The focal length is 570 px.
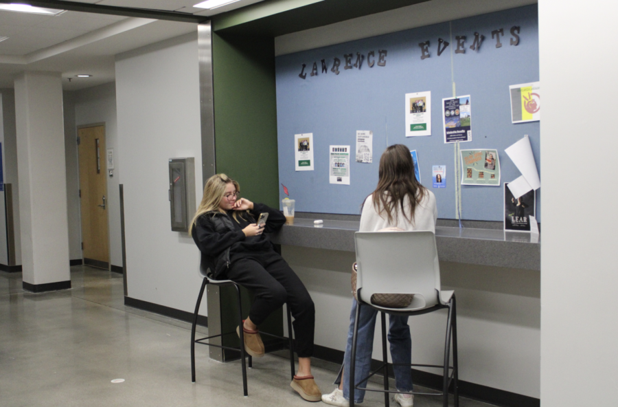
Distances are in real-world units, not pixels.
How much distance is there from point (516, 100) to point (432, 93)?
0.53 metres

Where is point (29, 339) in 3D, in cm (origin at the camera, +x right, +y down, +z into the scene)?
(-235, 114, 480)

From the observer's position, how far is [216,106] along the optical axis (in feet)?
13.2

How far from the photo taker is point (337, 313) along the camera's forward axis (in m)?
3.99

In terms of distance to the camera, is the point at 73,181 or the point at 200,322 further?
the point at 73,181

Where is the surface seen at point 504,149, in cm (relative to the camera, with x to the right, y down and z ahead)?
(105, -29, 306)

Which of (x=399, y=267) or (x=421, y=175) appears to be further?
(x=421, y=175)

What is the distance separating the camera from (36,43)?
559cm

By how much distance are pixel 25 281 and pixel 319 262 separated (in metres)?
4.64

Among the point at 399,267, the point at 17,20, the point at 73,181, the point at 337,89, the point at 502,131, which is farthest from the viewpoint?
the point at 73,181

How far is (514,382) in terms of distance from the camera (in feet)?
10.0

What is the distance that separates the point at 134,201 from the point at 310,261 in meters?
2.56

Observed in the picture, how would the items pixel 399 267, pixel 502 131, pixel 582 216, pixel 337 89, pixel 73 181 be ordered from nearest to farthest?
1. pixel 582 216
2. pixel 399 267
3. pixel 502 131
4. pixel 337 89
5. pixel 73 181

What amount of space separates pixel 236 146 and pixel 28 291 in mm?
4289

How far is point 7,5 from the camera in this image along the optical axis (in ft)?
13.4

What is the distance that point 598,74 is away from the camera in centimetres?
201

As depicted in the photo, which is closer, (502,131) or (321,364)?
(502,131)

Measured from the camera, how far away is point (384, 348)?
304 cm

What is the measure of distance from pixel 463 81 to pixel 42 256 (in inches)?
220

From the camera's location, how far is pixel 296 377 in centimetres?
342

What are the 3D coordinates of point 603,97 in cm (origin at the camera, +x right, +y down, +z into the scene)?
(104, -37, 201)

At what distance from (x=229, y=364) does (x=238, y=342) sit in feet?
0.58

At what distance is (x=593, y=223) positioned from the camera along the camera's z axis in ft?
6.77
